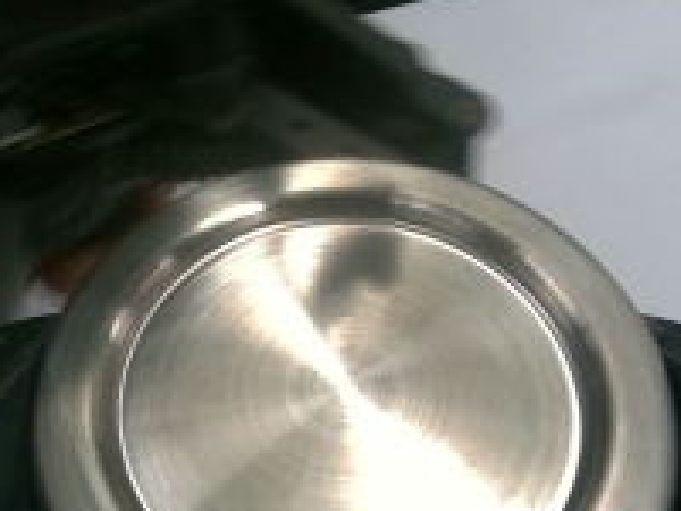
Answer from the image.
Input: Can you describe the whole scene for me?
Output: A shiny, silver-coloured round metal object fills the lower part of the view, with fine circular brush marks and bright streaks of reflected light on its flat face. Behind it are blurry dark shapes at the upper left, with a hint of something reddish-brown at the left. A plain pale surface shows at the upper right.
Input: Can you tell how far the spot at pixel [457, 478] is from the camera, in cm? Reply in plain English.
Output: The spot at pixel [457, 478] has a depth from the camera of 7.3 centimeters.
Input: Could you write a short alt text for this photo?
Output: A round, brushed metal object with a raised rim, seen up close against a dark, blurry background.
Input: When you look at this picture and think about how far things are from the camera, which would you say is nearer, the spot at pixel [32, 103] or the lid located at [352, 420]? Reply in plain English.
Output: Weighing the spot at pixel [32, 103] against the lid located at [352, 420] for camera distance, the nearer is the lid located at [352, 420].
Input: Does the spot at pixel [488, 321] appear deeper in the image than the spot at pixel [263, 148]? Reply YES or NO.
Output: NO
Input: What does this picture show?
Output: It shows a close view of a circular brushed-metal piece, possibly a lid or a dish, in front of blurred dark shapes and a pale surface.
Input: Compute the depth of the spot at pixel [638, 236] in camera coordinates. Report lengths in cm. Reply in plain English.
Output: The picture puts the spot at pixel [638, 236] at a depth of 35.5 centimeters.
